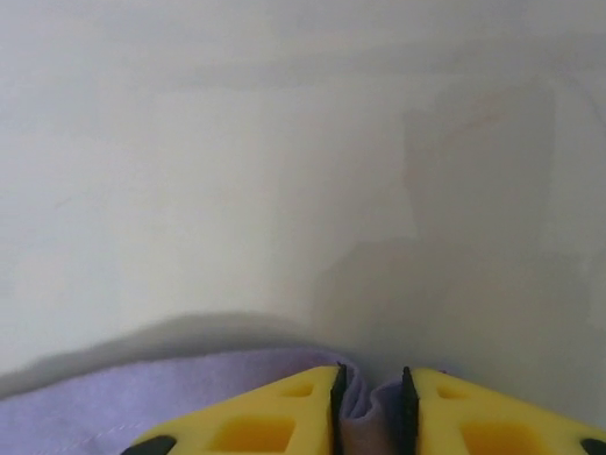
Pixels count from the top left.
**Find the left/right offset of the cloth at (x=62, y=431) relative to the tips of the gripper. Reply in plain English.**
Lining my fingers up with the cloth at (x=62, y=431) takes a sideways move of 3.0 in left.

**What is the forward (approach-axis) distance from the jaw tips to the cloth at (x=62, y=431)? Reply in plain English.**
Along the tool axis, the cloth at (x=62, y=431) sits beyond the tool tip by 0.2 in.

